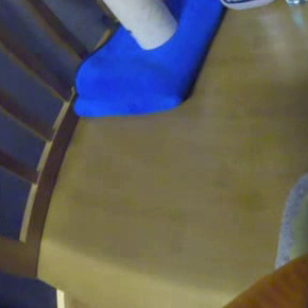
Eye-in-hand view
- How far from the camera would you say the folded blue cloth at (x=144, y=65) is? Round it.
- 0.30 meters
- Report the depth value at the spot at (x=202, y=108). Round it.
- 0.26 meters
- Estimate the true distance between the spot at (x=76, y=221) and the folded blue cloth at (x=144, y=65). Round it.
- 0.16 meters
